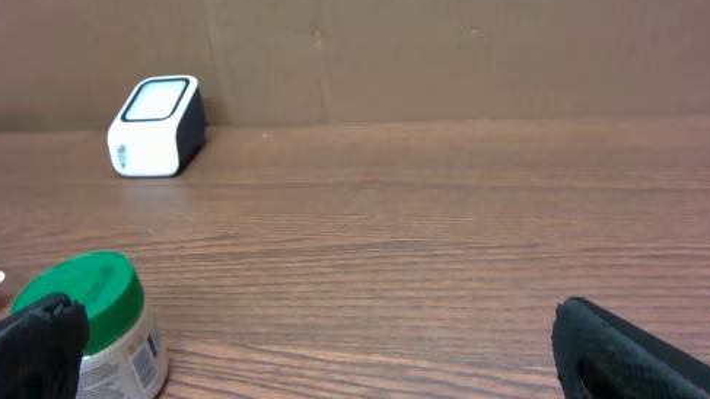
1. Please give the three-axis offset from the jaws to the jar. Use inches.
left: 4.6 inches, down: 5.9 inches, forward: 4.6 inches
